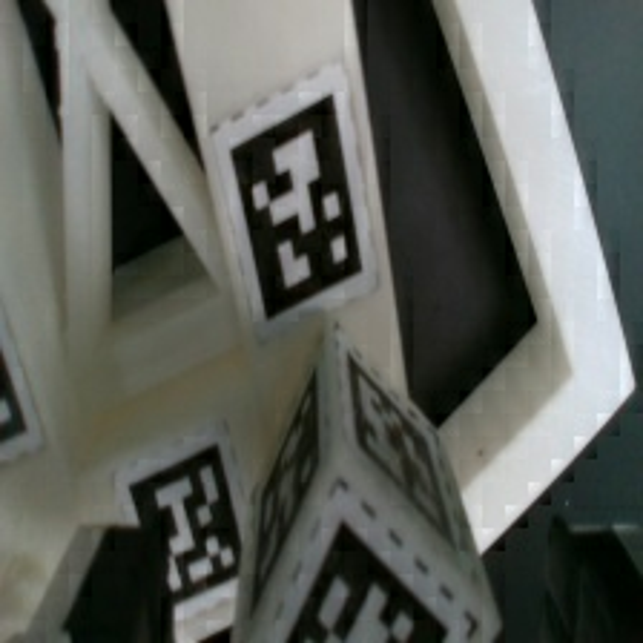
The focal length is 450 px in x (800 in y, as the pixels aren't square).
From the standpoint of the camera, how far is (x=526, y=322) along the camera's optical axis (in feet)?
0.66

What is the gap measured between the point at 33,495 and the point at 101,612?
40 mm

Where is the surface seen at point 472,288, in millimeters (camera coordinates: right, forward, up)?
(63, 197, 7)

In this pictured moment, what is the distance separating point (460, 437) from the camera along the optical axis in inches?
7.82

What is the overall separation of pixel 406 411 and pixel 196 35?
0.06 m

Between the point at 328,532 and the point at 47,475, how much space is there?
65 mm

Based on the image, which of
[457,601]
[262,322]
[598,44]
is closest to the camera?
[457,601]

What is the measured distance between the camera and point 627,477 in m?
0.22

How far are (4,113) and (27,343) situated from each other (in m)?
0.03

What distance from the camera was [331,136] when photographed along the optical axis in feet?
0.27

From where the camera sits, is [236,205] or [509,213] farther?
[509,213]

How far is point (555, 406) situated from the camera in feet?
0.58

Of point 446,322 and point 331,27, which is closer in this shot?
point 331,27

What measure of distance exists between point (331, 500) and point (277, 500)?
0.02 metres

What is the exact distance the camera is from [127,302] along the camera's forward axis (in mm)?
113

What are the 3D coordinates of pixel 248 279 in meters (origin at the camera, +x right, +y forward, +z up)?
(-0.015, 0.087, 0.004)

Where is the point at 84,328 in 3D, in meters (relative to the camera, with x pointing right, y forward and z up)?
(-0.051, 0.097, -0.001)

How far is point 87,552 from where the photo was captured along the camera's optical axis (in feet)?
0.23

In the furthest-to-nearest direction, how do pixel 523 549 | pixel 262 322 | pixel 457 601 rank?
pixel 523 549 > pixel 262 322 > pixel 457 601

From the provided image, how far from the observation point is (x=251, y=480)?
96mm

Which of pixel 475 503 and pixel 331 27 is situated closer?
pixel 331 27

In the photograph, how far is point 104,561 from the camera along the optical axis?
7.1 cm
